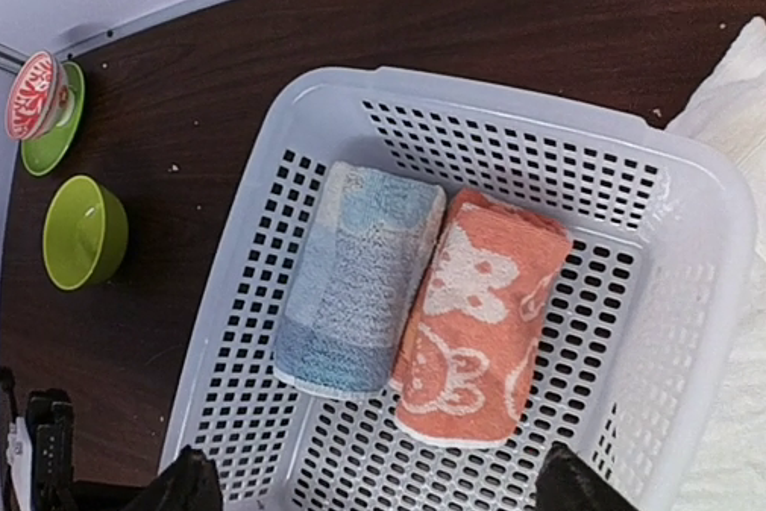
| the blue towel @ 370,237 end-to-end length | 13.3 centimetres |
| the green bowl @ 84,232 ↔ the white basket @ 326,487 distance | 35.5 centimetres |
| the blue towel @ 370,237 width estimate | 6.8 centimetres |
